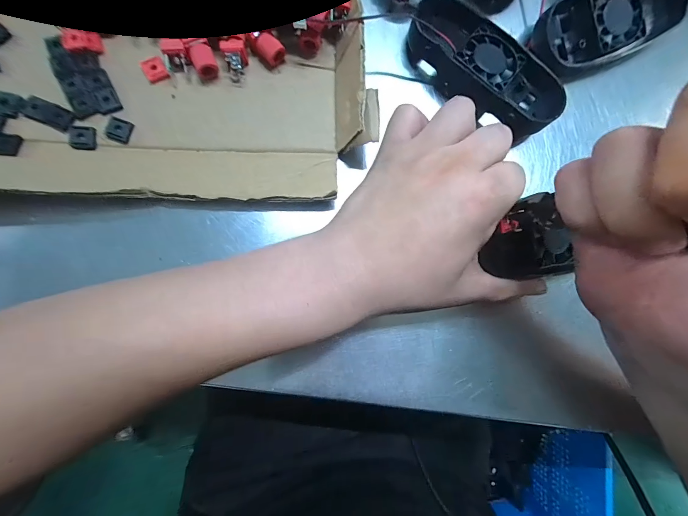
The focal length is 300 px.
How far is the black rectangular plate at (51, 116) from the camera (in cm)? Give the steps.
Edge pixels: (23, 104), (73, 124)
Actual size ≈ 3.2 cm
Size in the image = √((73 - 23)² + (124 - 104)²) = 54 px
Depth = focal length × actual size / size in the image = 300 × 3.2 / 54 = 17.8 cm
